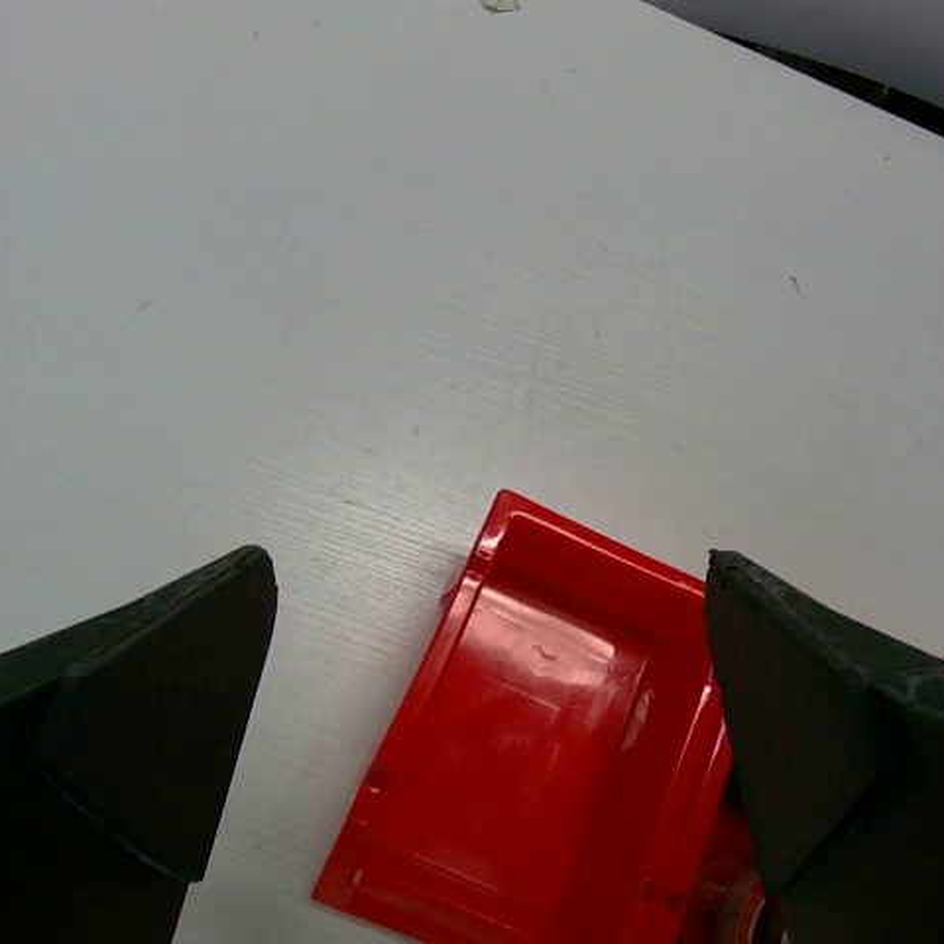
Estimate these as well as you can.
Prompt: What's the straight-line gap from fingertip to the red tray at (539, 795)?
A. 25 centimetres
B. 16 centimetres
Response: A. 25 centimetres

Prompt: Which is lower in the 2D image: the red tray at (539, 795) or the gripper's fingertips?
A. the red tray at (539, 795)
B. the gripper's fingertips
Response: A. the red tray at (539, 795)

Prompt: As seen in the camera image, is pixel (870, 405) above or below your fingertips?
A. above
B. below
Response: A. above

